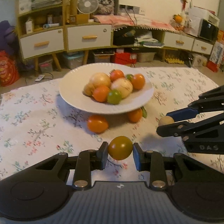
Can I get the width of the olive-yellow round fruit at x=120, y=148?
1. 1.8 centimeters 2. 3.0 centimeters
=> 2.
Depth-wise, which is further back, the floral tablecloth at x=26, y=128 or the olive-yellow round fruit at x=120, y=148?
1. the olive-yellow round fruit 2. the floral tablecloth
=> 2.
